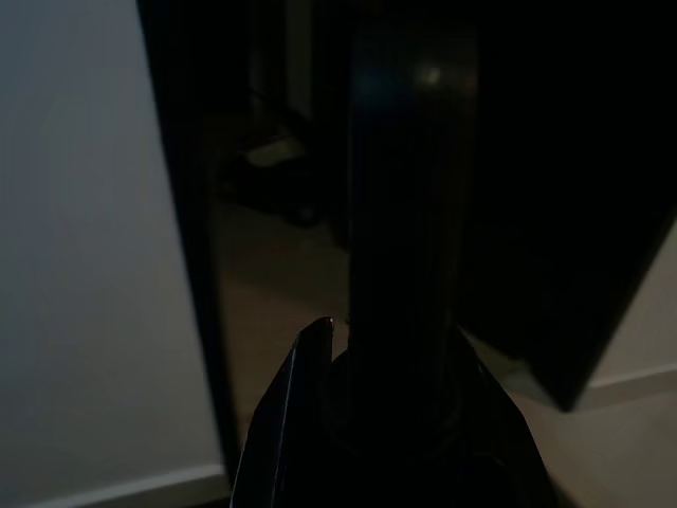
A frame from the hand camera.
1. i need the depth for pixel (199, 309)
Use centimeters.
Close to 59.6 cm.
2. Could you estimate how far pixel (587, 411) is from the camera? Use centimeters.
89.7 cm or so.
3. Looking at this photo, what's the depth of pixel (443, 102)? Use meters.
0.053 m from the camera.
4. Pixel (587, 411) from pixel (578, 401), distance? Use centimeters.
3.6 cm or so.
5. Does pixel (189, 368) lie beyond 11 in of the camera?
yes
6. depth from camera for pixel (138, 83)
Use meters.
Maybe 0.444 m.
